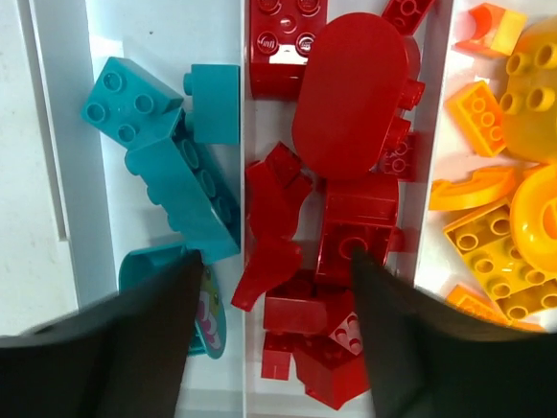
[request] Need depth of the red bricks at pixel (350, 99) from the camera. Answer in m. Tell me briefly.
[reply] The depth is 0.140 m.
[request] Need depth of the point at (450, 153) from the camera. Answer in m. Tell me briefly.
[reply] The depth is 0.182 m.
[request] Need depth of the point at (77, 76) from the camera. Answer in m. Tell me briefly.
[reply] The depth is 0.170 m.
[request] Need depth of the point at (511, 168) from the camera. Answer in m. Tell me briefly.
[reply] The depth is 0.173 m.
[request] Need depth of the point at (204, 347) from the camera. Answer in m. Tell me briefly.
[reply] The depth is 0.175 m.
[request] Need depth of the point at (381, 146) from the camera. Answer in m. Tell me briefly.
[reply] The depth is 0.142 m.
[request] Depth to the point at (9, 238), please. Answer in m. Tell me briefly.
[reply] The camera is 0.225 m from the point at (9, 238).
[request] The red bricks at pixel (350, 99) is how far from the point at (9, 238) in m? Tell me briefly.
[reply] Somewhere around 0.212 m.
